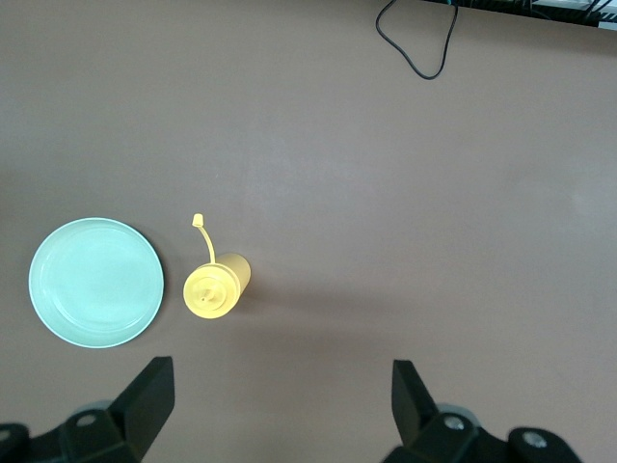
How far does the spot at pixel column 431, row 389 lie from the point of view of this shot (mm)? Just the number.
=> 615
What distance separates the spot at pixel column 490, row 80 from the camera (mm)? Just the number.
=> 603
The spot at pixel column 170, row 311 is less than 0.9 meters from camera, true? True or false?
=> true
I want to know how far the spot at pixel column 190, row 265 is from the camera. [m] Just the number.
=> 0.589
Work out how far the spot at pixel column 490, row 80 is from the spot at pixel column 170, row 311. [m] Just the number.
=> 0.637
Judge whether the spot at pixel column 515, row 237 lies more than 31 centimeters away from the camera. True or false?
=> true
